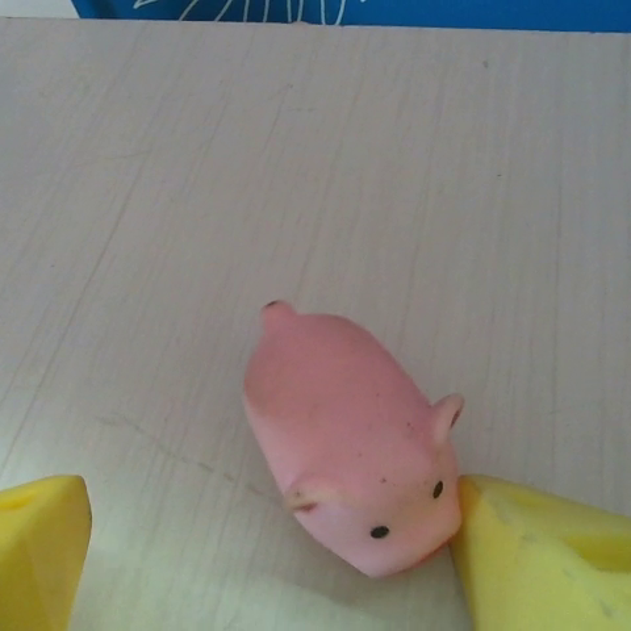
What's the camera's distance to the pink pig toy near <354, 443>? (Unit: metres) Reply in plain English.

Measured from the camera, the pink pig toy near <354, 443> is 0.078m away.

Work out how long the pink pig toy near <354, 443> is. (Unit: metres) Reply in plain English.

The real-world length of the pink pig toy near <354, 443> comes to approximately 0.043m.

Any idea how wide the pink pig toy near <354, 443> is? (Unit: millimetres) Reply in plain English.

The real-world width of the pink pig toy near <354, 443> is close to 31mm.

